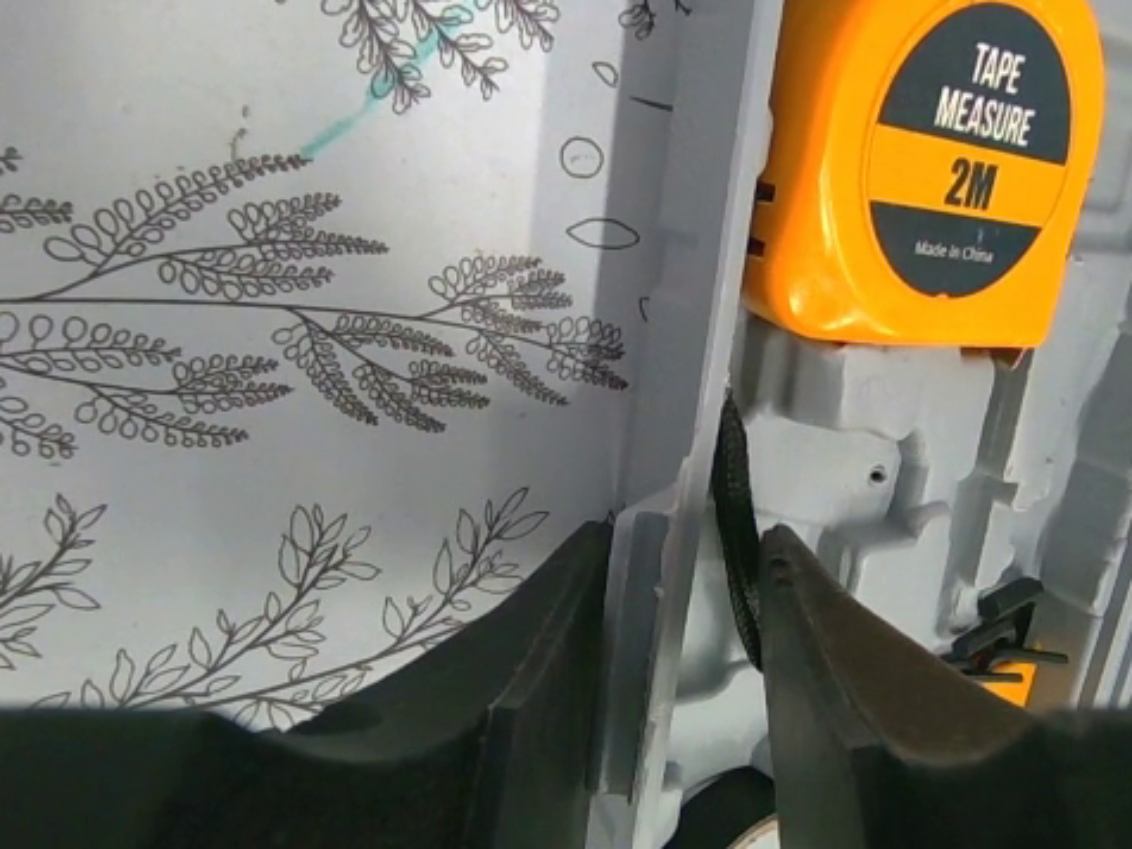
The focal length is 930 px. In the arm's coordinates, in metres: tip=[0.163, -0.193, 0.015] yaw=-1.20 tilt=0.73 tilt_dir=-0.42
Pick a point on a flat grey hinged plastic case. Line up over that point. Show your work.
Flat grey hinged plastic case: pixel (659, 322)
Spot straight below the gripper: (655, 523)
Error right in the image ≈ -0.005 m
Error up in the image ≈ 0.037 m
Image right, in the arm's axes = (cos(yaw), sin(yaw)) = (cos(-1.20), sin(-1.20)) = (0.362, -0.932)
Image up, in the arm's axes = (-sin(yaw), cos(yaw)) = (0.932, 0.362)
Move = error right × image right + error up × image up = -0.005 × (0.362, -0.932) + 0.037 × (0.932, 0.362) = (0.033, 0.018) m
Goal = tip + move = (0.163, -0.193) + (0.033, 0.018) = (0.196, -0.175) m
Length of the move = √(0.033² + 0.018²) = 0.038 m
Lined up to begin with (within 0.02 m)? 0.038 ≥ 0.02, so no
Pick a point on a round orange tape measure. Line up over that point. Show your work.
Round orange tape measure: pixel (938, 120)
Spot straight below the gripper: (655, 523)
Error right in the image ≈ 0.028 m
Error up in the image ≈ 0.065 m
Image right, in the arm's axes = (cos(yaw), sin(yaw)) = (cos(-1.20), sin(-1.20)) = (0.362, -0.932)
Image up, in the arm's axes = (-sin(yaw), cos(yaw)) = (0.932, 0.362)
Move = error right × image right + error up × image up = 0.028 × (0.362, -0.932) + 0.065 × (0.932, 0.362) = (0.071, -0.003) m
Goal = tip + move = (0.163, -0.193) + (0.071, -0.003) = (0.234, -0.196) m
Length of the move = √(0.071² + (-0.003)²) = 0.071 m
Lined up to begin with (within 0.02 m)? 0.071 ≥ 0.02, so no
